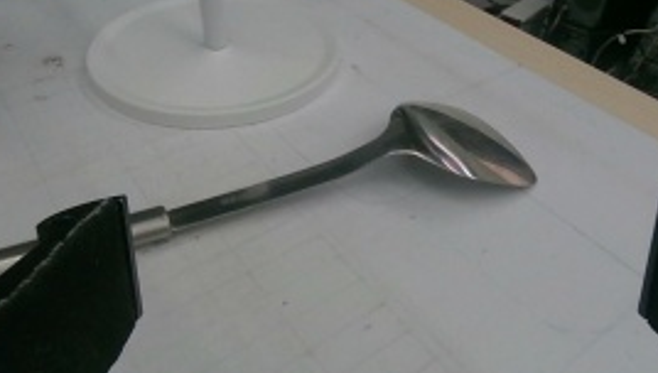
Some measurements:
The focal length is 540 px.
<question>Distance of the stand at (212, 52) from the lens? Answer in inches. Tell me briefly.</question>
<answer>From where the picture was taken, the stand at (212, 52) is about 17.5 in away.</answer>
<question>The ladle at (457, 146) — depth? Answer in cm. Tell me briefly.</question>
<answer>The ladle at (457, 146) sits 33.3 cm from the camera.</answer>
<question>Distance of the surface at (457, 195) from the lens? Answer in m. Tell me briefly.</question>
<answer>Looking through the camera, the surface at (457, 195) is about 0.337 m away.</answer>
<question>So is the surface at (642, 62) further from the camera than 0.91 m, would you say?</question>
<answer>Yep</answer>
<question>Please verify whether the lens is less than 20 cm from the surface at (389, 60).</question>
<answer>Nope</answer>
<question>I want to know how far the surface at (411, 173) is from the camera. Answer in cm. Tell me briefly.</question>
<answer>The estimated depth of the surface at (411, 173) from the camera is 35.2 cm.</answer>
